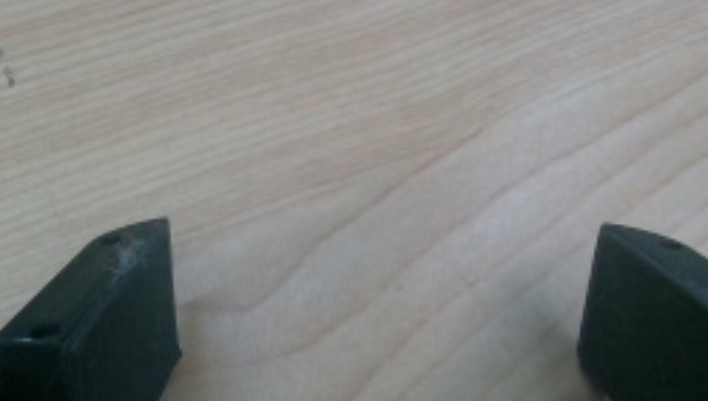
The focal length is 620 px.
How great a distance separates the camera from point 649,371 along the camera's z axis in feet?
0.25

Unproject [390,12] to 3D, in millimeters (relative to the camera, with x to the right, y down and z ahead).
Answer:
(8, -43, 146)

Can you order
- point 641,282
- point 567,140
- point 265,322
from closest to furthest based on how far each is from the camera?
1. point 641,282
2. point 265,322
3. point 567,140

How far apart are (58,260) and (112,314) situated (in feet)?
0.16

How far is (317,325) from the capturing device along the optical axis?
10.6cm

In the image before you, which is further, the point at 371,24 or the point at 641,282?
the point at 371,24

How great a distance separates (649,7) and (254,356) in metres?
0.12

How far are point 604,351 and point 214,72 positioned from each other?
94 mm

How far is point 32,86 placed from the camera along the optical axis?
0.13 metres

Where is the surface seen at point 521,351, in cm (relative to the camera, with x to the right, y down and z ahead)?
(2.8, 2.6, 10.5)

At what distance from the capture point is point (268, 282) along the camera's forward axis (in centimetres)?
10.9

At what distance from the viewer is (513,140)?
0.13 metres

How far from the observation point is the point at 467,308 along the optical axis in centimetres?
10.9

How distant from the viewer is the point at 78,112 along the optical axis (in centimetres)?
12.8

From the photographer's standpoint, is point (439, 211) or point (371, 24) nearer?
point (439, 211)

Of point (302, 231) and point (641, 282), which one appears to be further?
point (302, 231)

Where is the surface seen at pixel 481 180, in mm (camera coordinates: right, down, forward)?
(25, -4, 123)

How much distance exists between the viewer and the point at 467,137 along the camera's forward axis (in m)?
0.13

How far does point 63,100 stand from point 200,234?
0.04m

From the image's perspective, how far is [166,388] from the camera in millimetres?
99

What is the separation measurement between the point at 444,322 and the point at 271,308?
0.03 metres

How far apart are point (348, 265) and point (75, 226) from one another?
0.05m

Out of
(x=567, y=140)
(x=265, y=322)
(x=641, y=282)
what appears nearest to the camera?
(x=641, y=282)
